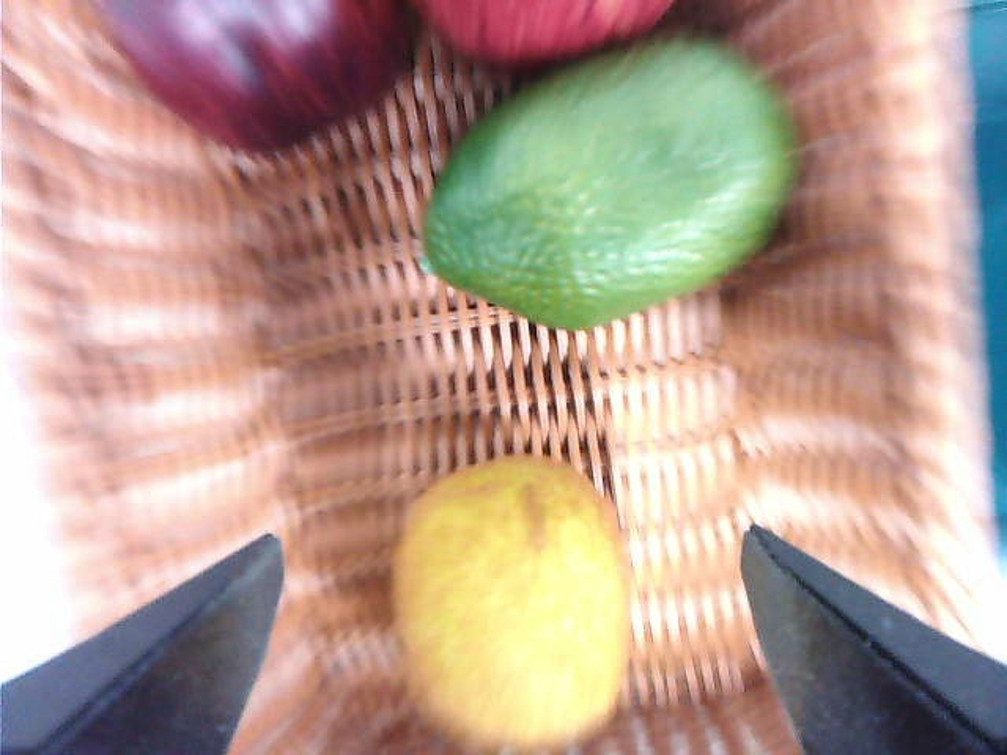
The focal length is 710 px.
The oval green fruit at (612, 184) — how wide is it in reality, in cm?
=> 5.3 cm, roughly.
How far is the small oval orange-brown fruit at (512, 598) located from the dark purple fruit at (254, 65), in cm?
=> About 12.5 cm apart.
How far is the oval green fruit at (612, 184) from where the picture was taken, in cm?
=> Estimated at 14.5 cm.
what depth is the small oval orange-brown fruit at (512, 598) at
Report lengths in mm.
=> Depth: 156 mm.
